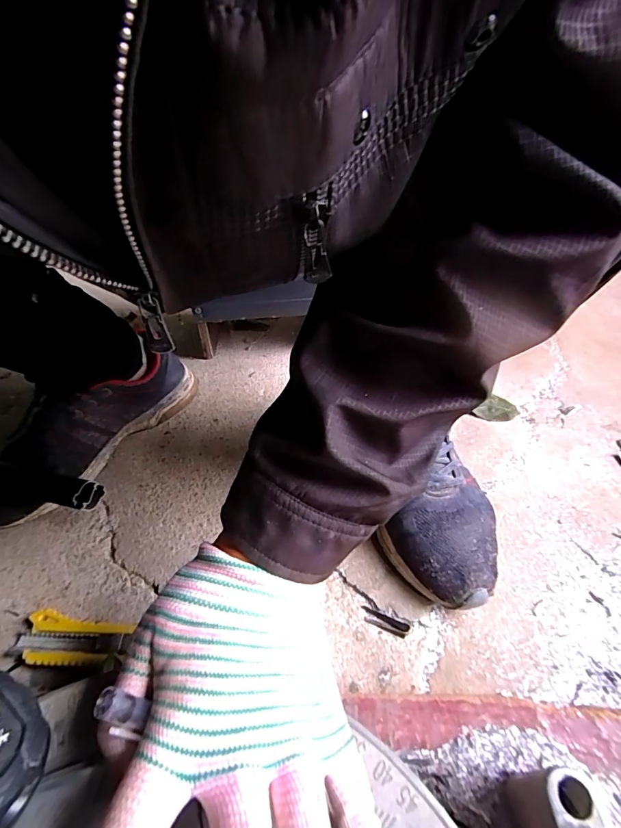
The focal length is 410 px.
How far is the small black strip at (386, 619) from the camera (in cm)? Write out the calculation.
Opposite edges: (362, 609), (411, 629)
Physical size ≈ 4.5 cm
Apparent size = √((411 - 362)² + (629 - 609)²) = 53 px
Depth = focal length × physical size / apparent size = 410 × 4.5 / 53 = 34.8 cm
